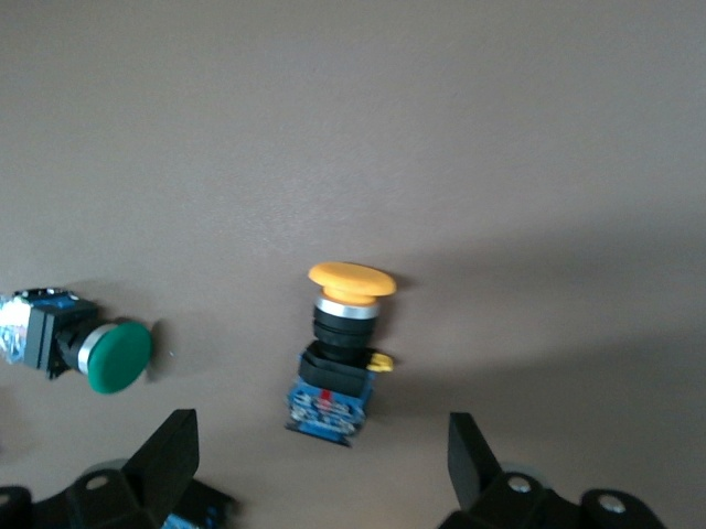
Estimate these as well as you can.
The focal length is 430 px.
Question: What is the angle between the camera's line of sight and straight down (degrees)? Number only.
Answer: 13

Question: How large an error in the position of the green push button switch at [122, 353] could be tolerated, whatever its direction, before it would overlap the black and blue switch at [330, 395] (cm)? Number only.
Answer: 9.1

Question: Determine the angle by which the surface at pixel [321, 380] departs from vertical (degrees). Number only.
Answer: 83

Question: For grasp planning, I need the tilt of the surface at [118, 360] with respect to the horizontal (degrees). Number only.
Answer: 80

